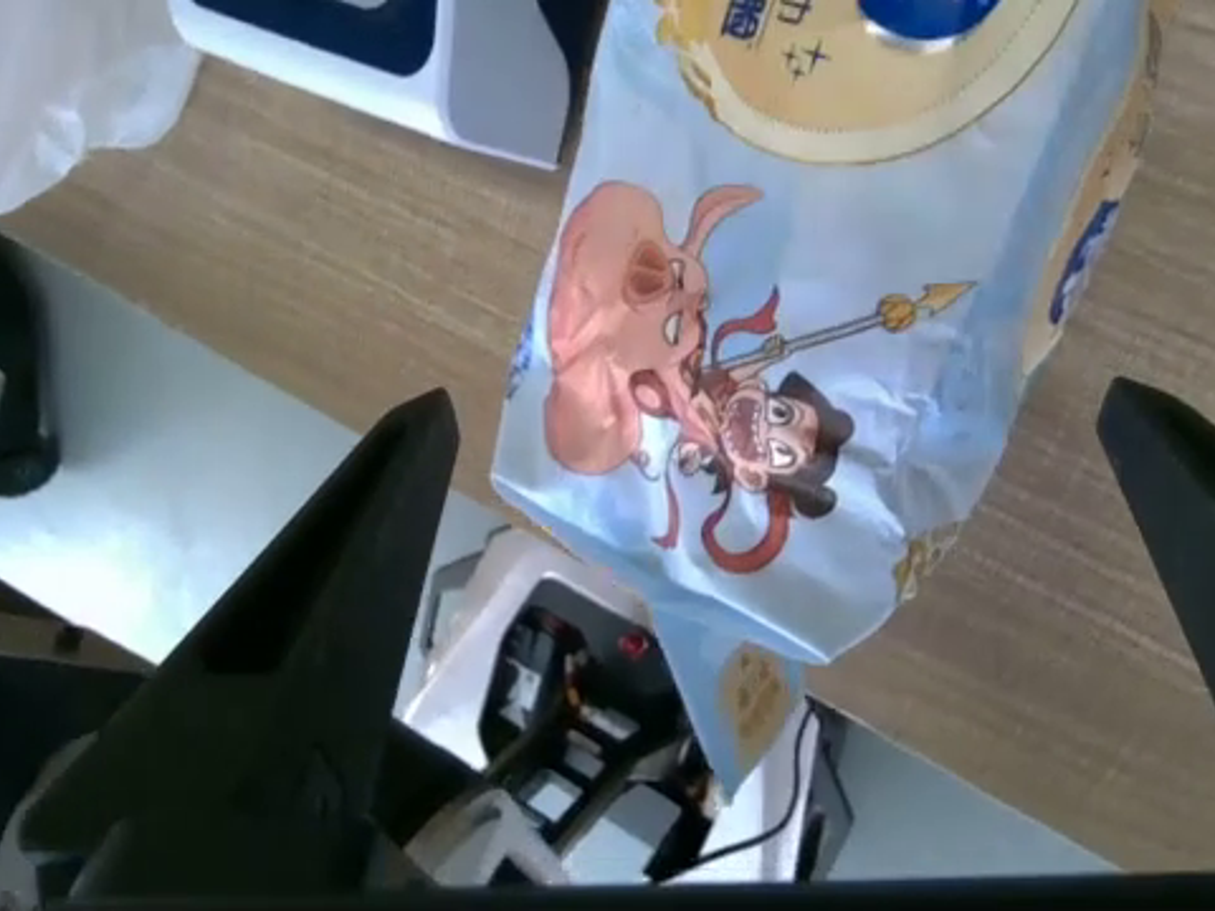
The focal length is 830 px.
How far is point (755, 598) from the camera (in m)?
0.133
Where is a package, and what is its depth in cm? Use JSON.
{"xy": [846, 191], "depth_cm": 11.0}
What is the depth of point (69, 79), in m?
0.268
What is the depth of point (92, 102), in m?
0.278
